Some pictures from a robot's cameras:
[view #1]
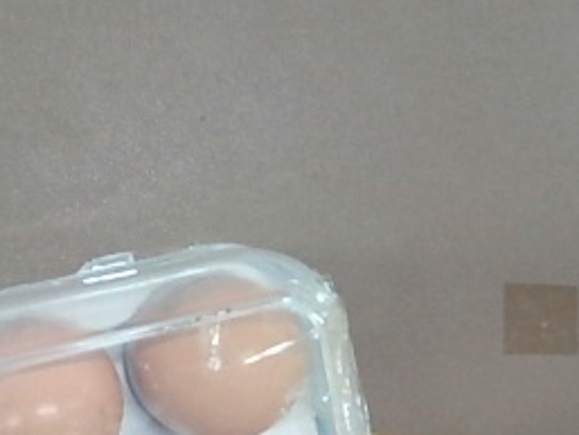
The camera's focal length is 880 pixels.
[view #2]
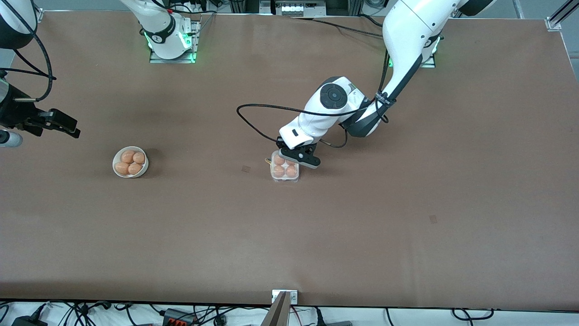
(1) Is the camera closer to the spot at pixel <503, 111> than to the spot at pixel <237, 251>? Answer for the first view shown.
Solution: No
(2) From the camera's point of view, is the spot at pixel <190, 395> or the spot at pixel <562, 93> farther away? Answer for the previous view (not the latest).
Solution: The spot at pixel <562, 93>
